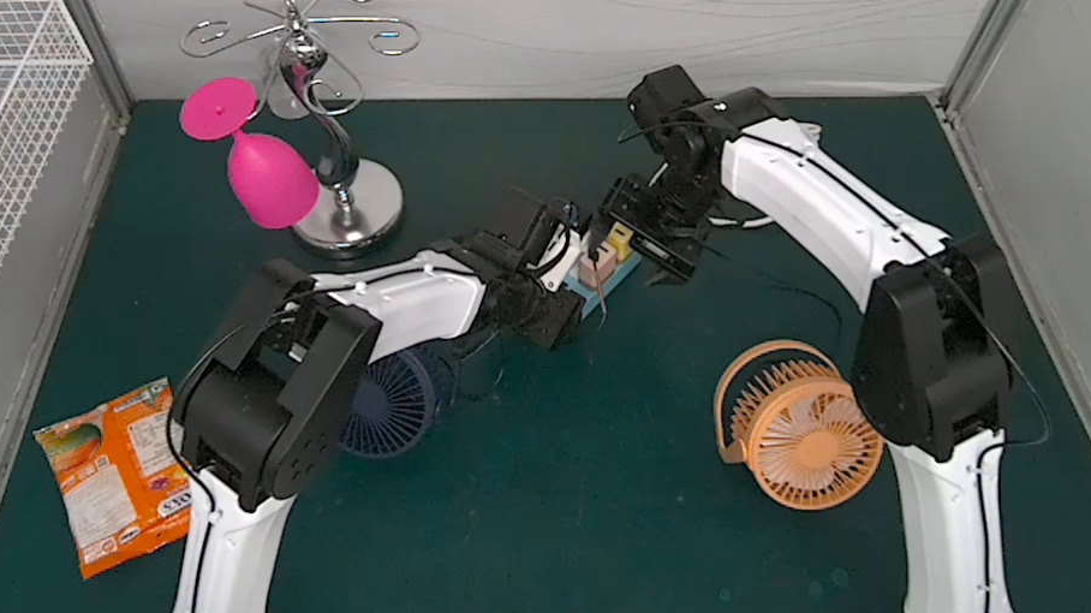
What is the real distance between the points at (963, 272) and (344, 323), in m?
0.41
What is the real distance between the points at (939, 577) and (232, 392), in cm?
51.1
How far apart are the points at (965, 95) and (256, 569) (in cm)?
111.2
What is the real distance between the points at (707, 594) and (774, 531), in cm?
8.9
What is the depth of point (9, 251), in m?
0.68
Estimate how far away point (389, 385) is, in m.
0.85
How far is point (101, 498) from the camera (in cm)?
85.9
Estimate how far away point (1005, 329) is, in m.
0.58
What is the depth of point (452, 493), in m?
0.89
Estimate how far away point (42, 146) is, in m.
0.75
